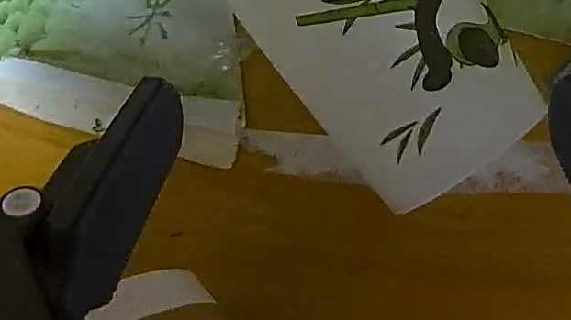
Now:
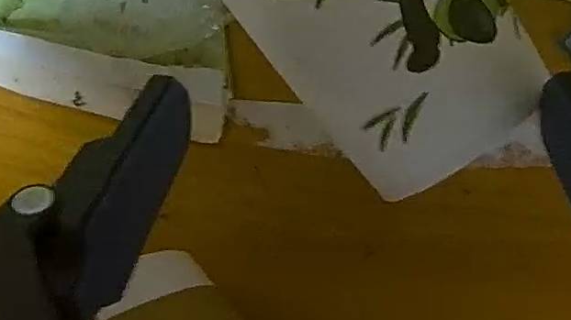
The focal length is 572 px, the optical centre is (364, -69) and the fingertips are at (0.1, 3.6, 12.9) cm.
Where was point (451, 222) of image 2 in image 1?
[445, 243]
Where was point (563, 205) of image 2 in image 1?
[568, 213]
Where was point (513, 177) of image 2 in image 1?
[505, 201]
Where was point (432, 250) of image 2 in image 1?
[428, 269]
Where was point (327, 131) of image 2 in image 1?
[340, 153]
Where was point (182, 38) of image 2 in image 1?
[198, 71]
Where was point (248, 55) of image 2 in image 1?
[264, 87]
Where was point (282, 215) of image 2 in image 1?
[286, 235]
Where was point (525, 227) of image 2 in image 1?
[514, 248]
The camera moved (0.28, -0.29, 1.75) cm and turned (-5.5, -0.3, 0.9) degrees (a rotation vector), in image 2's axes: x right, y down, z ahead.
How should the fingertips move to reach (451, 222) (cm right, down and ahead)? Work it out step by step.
Match in image 1: (445, 243)
Lens distortion: too large to triangulate
Estimated depth ≈ 14.8 cm
Right of the camera ≈ 2.5 cm
Down from the camera ≈ 8.4 cm
From the fingertips = (right, down, depth) - fingertips = (2.5, 8.4, 14.8) - (0.1, 3.6, 12.9) = (2.4, 4.8, 1.9) cm
If I closed now, would that point be between the fingertips? no
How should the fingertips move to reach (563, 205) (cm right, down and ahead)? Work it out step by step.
Match in image 1: (568, 213)
Lens distortion: too large to triangulate
Estimated depth ≈ 14.6 cm
Right of the camera ≈ 5.8 cm
Down from the camera ≈ 8.0 cm
From the fingertips = (right, down, depth) - fingertips = (5.8, 8.0, 14.6) - (0.1, 3.6, 12.9) = (5.7, 4.4, 1.7) cm
If I closed now, would that point be between the fingertips? no
